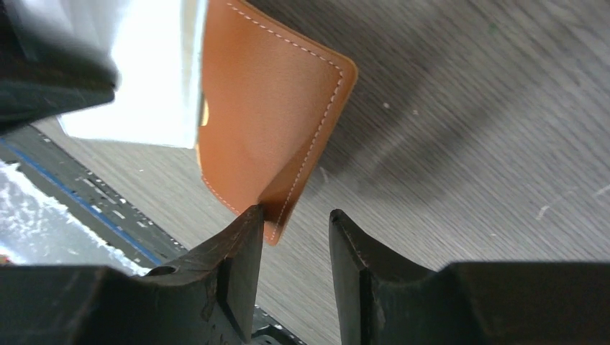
(1) lateral delta fingertips to the brown card holder at pixel (278, 80)
Solution: Left 0.005 m
(2) how far till the fingertips are even with the brown card holder at pixel (278, 80)
Solution: 0.017 m
